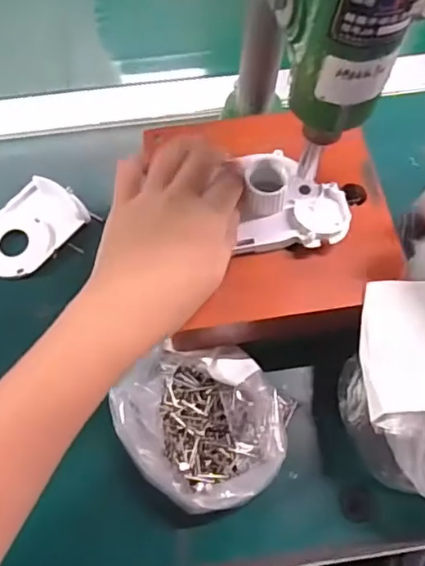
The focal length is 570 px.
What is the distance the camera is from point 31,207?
1.432 feet

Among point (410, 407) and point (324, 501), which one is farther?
point (324, 501)

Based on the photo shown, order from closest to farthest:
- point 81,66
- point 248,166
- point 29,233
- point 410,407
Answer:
1. point 410,407
2. point 248,166
3. point 29,233
4. point 81,66

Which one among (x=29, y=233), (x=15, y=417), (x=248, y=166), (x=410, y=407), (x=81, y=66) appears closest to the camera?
(x=15, y=417)

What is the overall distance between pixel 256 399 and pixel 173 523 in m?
0.092

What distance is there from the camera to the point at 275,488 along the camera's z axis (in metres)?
0.372

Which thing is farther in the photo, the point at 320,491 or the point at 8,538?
the point at 320,491

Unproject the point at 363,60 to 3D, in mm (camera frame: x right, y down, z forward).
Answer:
(63, -93, 238)

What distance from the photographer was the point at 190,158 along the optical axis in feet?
1.084

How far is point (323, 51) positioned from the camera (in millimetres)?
241

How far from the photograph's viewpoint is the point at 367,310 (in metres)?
0.342

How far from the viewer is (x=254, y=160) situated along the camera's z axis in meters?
0.347

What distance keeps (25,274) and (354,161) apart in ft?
0.809

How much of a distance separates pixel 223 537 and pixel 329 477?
7.7cm

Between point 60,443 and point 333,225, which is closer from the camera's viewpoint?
point 60,443

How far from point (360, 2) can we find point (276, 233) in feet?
0.530

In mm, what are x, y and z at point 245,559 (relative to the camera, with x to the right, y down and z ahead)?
(20, 169, 356)

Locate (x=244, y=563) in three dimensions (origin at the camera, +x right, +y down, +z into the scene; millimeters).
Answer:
(19, 171, 354)

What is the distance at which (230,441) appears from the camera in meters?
0.364

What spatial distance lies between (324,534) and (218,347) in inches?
5.20

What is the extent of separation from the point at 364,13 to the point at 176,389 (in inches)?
9.97

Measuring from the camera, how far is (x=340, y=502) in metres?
0.369

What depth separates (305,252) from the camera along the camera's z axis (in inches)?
14.03
